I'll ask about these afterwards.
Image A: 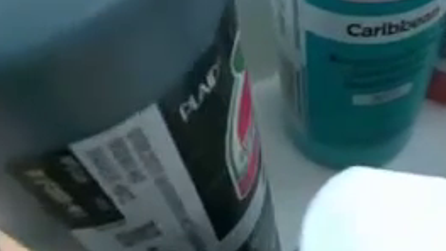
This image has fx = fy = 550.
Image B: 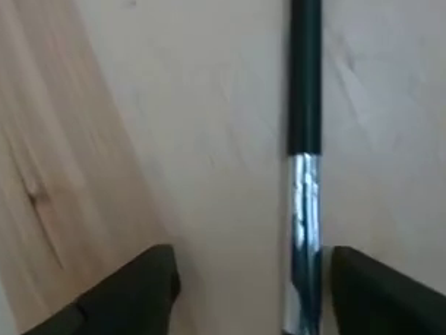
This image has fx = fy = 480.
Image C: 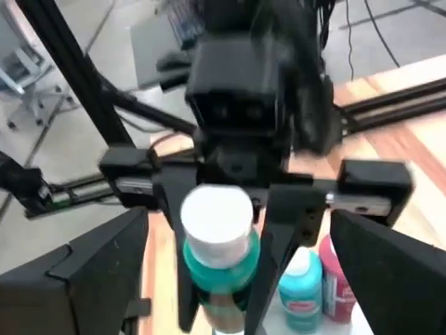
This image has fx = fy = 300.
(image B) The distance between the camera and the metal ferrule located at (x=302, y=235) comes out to 9.4 cm.
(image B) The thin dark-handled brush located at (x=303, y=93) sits 9.5 cm from the camera.
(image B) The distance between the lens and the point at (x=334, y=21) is 9.7 cm.
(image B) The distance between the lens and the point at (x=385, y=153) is 9.7 cm.
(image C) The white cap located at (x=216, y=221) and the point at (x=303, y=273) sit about 21.5 cm from each other.
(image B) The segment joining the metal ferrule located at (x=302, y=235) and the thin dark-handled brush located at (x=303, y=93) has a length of 2.8 cm.
